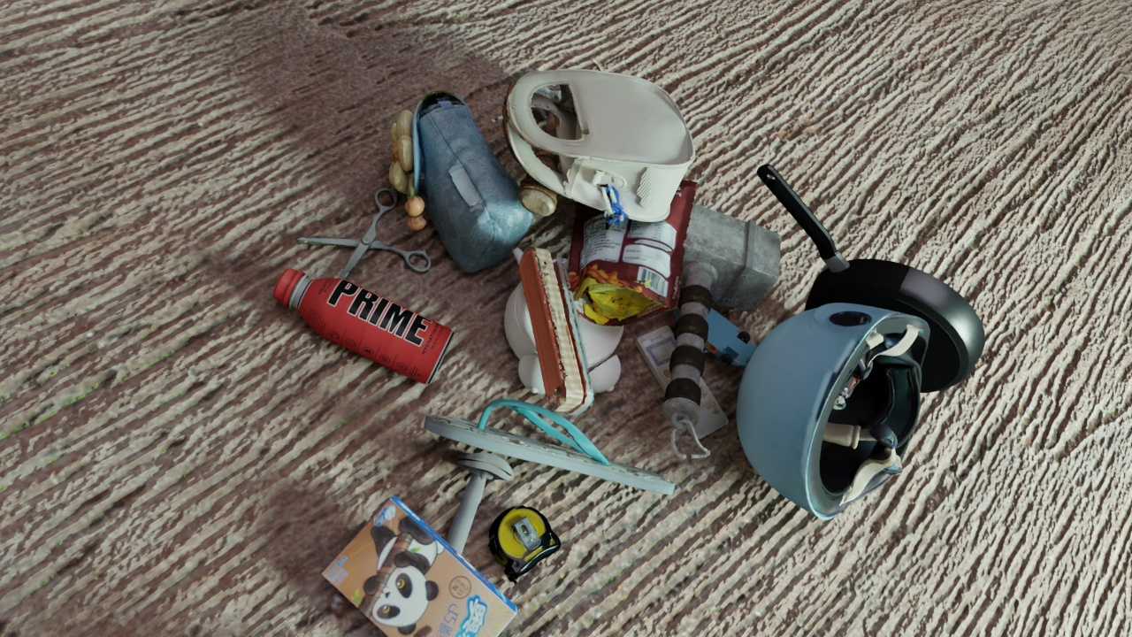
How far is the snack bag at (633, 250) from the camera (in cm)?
87.9
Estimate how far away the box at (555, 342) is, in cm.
79.6
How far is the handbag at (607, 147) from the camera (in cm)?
87.3
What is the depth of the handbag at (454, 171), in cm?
89.3
